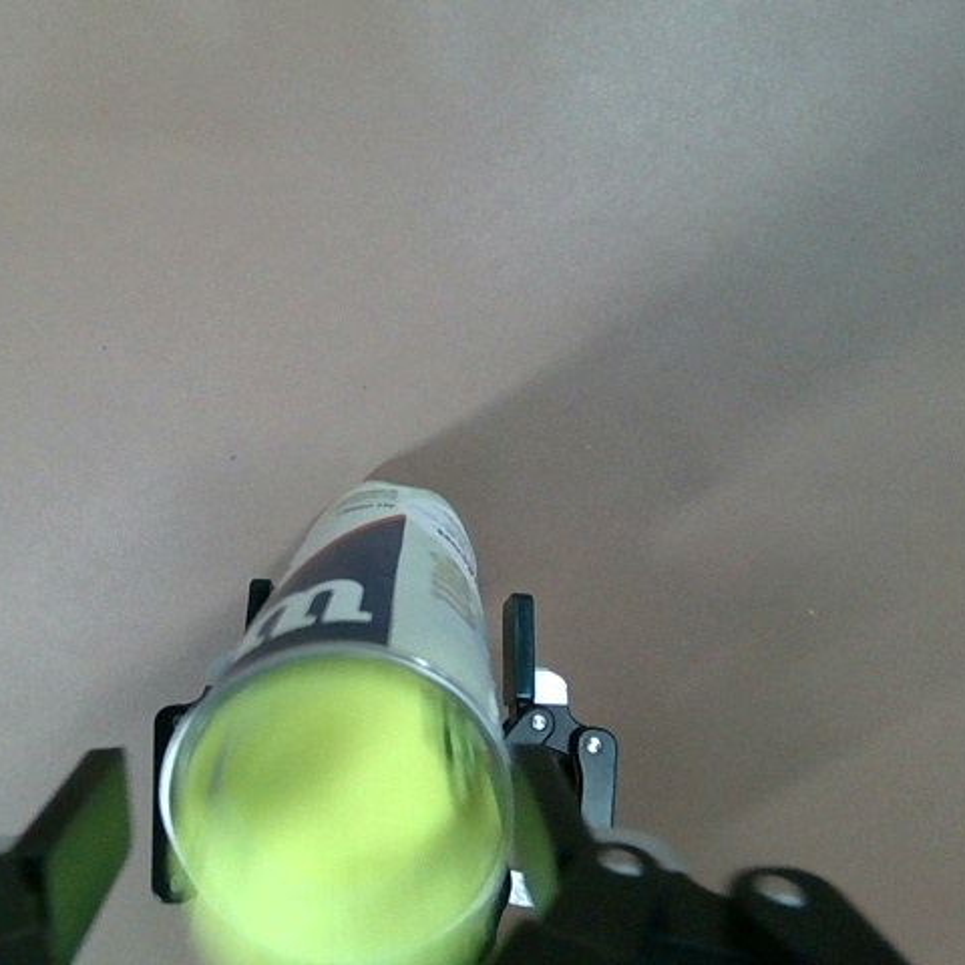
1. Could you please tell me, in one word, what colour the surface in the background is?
Brown
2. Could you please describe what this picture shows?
A blurred yellow-green ball is in front of the open end of a can with a dark and pale label, with black gripper parts around them and a plain brownish surface behind.
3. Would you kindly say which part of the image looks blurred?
The yellow-green object near the bottom
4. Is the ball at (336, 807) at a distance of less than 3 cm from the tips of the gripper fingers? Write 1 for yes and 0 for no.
1
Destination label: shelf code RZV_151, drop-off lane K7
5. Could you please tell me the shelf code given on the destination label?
RZV_151
